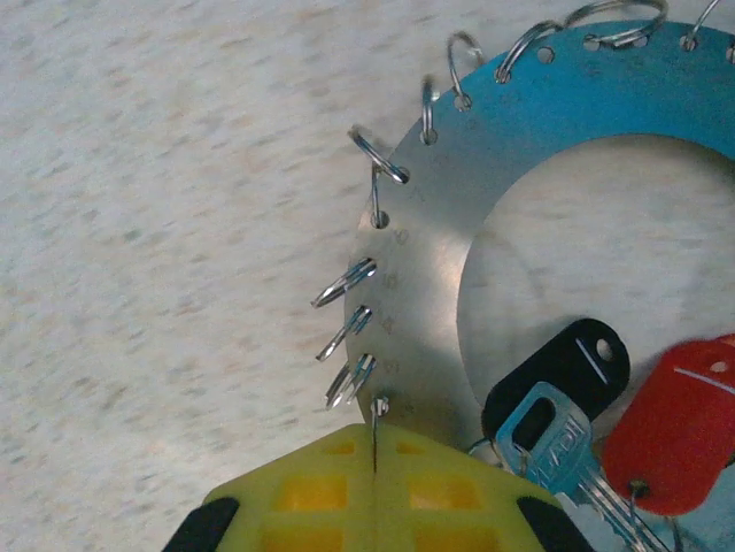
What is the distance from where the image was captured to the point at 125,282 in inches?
5.62

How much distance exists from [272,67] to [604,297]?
11.5cm

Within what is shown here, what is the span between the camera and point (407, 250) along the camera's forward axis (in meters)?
0.12

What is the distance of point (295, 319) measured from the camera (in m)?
0.14

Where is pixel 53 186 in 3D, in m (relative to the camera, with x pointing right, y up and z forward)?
(-0.102, 0.030, 0.144)

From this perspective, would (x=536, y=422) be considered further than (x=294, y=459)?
Yes

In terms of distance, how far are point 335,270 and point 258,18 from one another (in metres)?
0.08

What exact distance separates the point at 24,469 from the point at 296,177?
138 mm

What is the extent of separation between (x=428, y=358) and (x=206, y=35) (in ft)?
0.38

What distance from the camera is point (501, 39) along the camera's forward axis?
0.12 metres

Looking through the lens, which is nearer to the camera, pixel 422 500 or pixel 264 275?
pixel 422 500

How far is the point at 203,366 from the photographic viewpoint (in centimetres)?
14.1

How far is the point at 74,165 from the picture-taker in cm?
14.2

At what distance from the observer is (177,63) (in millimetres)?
135

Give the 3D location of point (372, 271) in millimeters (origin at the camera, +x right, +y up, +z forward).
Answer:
(1, 2, 123)

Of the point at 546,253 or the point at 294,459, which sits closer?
the point at 294,459

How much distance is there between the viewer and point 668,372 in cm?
11.7

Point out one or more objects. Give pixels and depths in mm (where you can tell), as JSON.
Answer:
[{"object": "keys", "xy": [562, 450], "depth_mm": 114}, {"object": "keyring", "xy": [425, 299]}]
